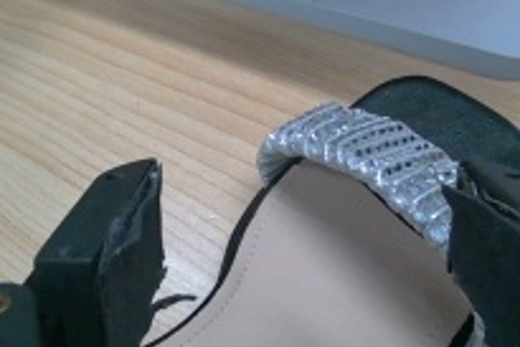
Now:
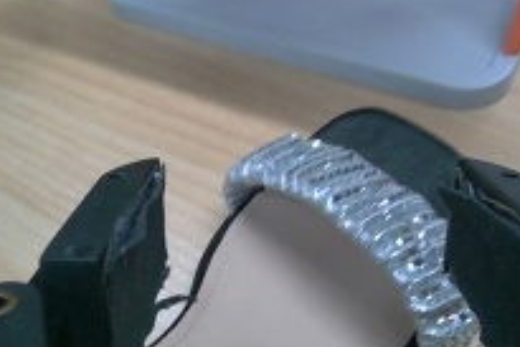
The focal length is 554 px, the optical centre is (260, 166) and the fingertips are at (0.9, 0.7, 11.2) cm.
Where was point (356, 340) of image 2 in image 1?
[403, 327]
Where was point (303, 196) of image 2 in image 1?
[349, 168]
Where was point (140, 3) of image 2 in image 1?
out of view
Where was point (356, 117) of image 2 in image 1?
[401, 86]
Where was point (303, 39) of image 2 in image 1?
[342, 1]
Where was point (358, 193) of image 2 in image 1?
[410, 168]
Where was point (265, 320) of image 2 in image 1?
[303, 301]
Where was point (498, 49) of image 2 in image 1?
out of view
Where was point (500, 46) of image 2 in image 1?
out of view
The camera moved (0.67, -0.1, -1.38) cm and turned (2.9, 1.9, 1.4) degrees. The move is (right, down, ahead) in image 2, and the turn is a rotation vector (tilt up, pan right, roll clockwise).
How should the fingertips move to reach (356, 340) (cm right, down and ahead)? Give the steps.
Same point in image 1: (403, 327)
Lens distortion: small
With the camera's turn undone = (403, 327) rotated by (-2.9, -1.9, -1.4) degrees = (390, 353)
Shift in x = 390 - 356 = 34 px
Pixels from centre = 390 - 260 = 130 px
Depth = (focal length * move right - pixels from centre * move ahead) / shift = (554 * 0.67 - 130 * (-1.38)) / 34 = (371.18 - (-179.4)) / 34 = 550.58 / 34 = 16.2 cm
Right of the camera = (x - centre x) * depth / focal length = (356 - 260) * 16.2 / 554 = 2.8 cm
Down from the camera = (y - centre y) * depth / focal length = (340 - 166) * 16.2 / 554 = 5.1 cm
From the fingertips = (right, down, depth) - fingertips = (2.8, 5.1, 16.2) - (0.9, 0.7, 11.2) = (1.9, 4.4, 5.0) cm
Would closing now pinch that exact spot? no
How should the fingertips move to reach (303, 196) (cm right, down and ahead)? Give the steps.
Same point in image 1: (349, 168)
Lens distortion: small
With the camera's turn undone = (349, 168) rotated by (-2.9, -1.9, -1.4) degrees = (331, 194)
Shift in x = 331 - 303 = 28 px
Pixels from centre = 331 - 260 = 71 px
Depth = (focal length * move right - pixels from centre * move ahead) / shift = (554 * 0.67 - 71 * (-1.38)) / 28 = (371.18 - (-97.98)) / 28 = 469.16 / 28 = 16.8 cm
Right of the camera = (x - centre x) * depth / focal length = (303 - 260) * 16.8 / 554 = 1.3 cm
Down from the camera = (y - centre y) * depth / focal length = (196 - 166) * 16.8 / 554 = 0.9 cm
From the fingertips = (right, down, depth) - fingertips = (1.3, 0.9, 16.8) - (0.9, 0.7, 11.2) = (0.4, 0.2, 5.6) cm
Would closing now pinch that exact spot? no
